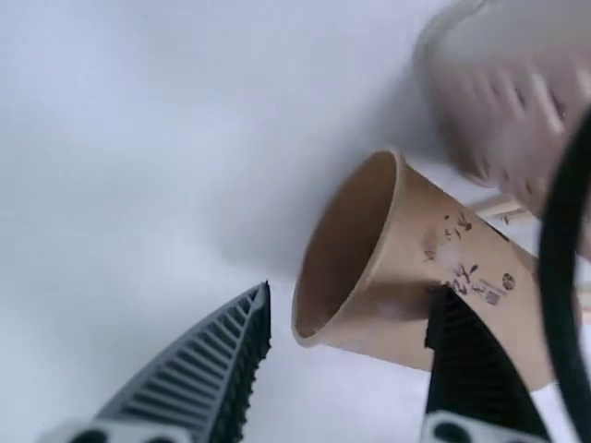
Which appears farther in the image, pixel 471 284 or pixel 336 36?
pixel 336 36

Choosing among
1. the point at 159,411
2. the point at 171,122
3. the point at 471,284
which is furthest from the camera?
the point at 171,122

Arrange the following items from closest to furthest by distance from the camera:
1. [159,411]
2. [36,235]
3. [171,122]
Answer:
[159,411] < [171,122] < [36,235]

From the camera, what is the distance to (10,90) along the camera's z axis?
17.1cm

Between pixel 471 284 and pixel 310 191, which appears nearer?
pixel 471 284

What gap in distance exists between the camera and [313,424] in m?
0.218

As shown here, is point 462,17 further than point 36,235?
No

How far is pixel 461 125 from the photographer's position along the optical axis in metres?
0.155

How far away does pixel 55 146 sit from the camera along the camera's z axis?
0.177 meters

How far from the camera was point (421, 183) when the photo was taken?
127 mm

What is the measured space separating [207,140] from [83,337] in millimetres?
121

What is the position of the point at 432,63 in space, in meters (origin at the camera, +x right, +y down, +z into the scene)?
(0.050, -0.058, 0.153)

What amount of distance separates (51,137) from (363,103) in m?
0.130

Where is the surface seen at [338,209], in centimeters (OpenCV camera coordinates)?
(1.8, -0.5, 17.0)

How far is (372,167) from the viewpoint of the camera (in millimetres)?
155

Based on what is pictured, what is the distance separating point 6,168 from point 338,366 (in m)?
0.176

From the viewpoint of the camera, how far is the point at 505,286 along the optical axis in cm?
13.1

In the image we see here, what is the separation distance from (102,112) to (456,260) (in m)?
0.146

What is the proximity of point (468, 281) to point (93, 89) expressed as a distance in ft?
0.514

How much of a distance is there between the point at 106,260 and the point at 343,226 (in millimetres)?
111

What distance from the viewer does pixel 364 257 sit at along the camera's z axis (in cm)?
17.2

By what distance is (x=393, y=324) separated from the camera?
0.408 feet

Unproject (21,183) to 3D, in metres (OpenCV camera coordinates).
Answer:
(-0.120, -0.017, 0.184)
